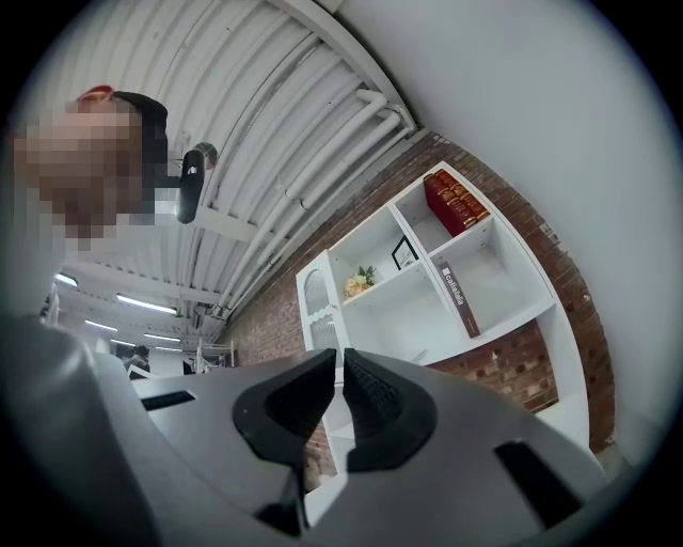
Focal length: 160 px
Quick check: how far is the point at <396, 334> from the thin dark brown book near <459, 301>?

Approximately 407 millimeters.

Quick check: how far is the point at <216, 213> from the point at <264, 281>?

Approximately 1141 millimeters.

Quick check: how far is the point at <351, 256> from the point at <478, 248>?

Approximately 665 millimeters.

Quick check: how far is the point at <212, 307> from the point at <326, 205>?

Approximately 3308 millimeters.

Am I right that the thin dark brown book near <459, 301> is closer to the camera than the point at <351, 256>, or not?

Yes.

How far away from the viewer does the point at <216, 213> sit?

Approximately 1408 millimeters.

